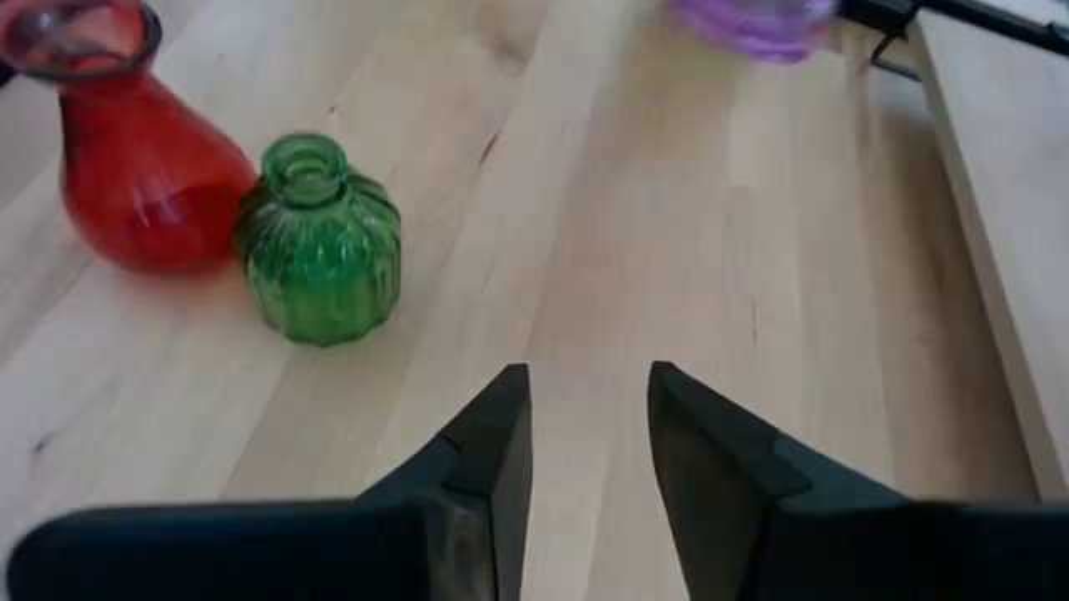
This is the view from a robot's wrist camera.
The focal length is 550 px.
If the photo is cropped starting at the upper edge, would the green vase at (318, 232) be removed before the ribbed pink vase at (765, 27)?
No
Is the ribbed pink vase at (765, 27) neither right of the centre nor in the exact middle of the photo?
No
In this photo, which way should my eyes move to go from the ribbed pink vase at (765, 27) to the red vase at (157, 174), right or left?
Left
If objects in the photo were listed from top to bottom, which of the red vase at (157, 174) or the ribbed pink vase at (765, 27) would come earlier?
The ribbed pink vase
If we want the green vase at (318, 232) and the red vase at (157, 174) less likely to touch, which way should the green vase at (318, 232) be nudged sideways in the picture, left or right?
Right
If someone looks at a mirrored copy of this photo, which side, left or right, should they search for the green vase at (318, 232)?
Right
